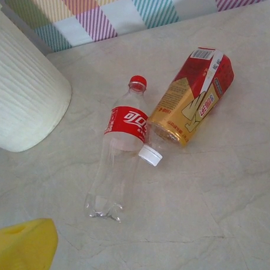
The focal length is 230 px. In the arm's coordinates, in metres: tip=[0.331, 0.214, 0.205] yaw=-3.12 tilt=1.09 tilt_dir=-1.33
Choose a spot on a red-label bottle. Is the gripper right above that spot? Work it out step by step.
Red-label bottle: at (120, 155)
Spot straight below the gripper: (242, 268)
Error right in the image: about -0.135 m
Error up in the image: about 0.142 m
Image right, in the arm's axes = (cos(yaw), sin(yaw)) = (cos(-3.12), sin(-3.12)) = (-1.000, -0.022)
Image up, in the arm's axes = (-sin(yaw), cos(yaw)) = (0.022, -1.000)
Move = error right * image right + error up * image up = -0.135 * (-1.000, -0.022) + 0.142 * (0.022, -1.000) = (0.138, -0.139) m
New position = tip + move = (0.331, 0.214) + (0.138, -0.139) = (0.469, 0.075) m
Length of the move = sqrt(0.138^2 + (-0.139)^2) = 0.196 m
Lined up (within 0.02 m)? 0.196 >= 0.02, so no
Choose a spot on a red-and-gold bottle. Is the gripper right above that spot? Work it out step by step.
Red-and-gold bottle: at (190, 97)
Spot straight below the gripper: (242, 268)
Error right in the image: about -0.022 m
Error up in the image: about 0.196 m
Image right, in the arm's axes = (cos(yaw), sin(yaw)) = (cos(-3.12), sin(-3.12)) = (-1.000, -0.022)
Image up, in the arm's axes = (-sin(yaw), cos(yaw)) = (0.022, -1.000)
Move = error right * image right + error up * image up = -0.022 * (-1.000, -0.022) + 0.196 * (0.022, -1.000) = (0.026, -0.196) m
New position = tip + move = (0.331, 0.214) + (0.026, -0.196) = (0.357, 0.018) m
Length of the move = sqrt(0.026^2 + (-0.196)^2) = 0.198 m
Lined up (within 0.02 m)? 0.198 >= 0.02, so no
